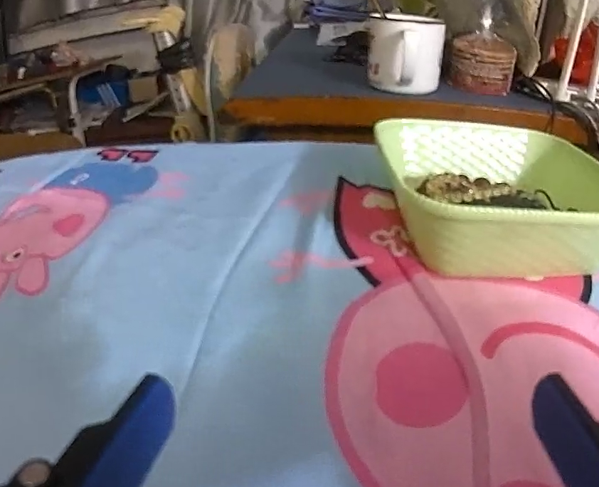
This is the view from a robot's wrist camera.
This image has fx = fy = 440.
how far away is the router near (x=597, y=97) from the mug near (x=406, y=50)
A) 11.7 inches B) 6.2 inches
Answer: A)
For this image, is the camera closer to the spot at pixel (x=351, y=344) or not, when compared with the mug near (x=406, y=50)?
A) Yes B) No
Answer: A)
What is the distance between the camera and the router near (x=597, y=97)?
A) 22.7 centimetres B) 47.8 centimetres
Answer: B)
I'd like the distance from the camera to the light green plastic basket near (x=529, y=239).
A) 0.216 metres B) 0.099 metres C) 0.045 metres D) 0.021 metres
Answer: A)
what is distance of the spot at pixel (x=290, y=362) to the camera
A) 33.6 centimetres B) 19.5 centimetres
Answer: B)
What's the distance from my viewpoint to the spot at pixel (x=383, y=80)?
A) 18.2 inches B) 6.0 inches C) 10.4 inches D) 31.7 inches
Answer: A)
